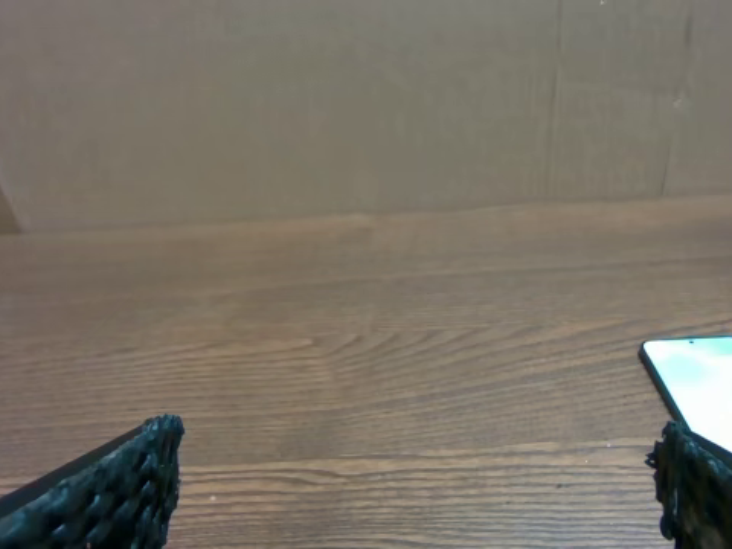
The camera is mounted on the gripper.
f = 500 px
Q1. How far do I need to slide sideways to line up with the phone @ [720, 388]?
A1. right: 19.1 cm

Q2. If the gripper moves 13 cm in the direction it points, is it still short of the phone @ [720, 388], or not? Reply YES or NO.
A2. YES

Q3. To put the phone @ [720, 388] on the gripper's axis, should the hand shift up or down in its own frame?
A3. down

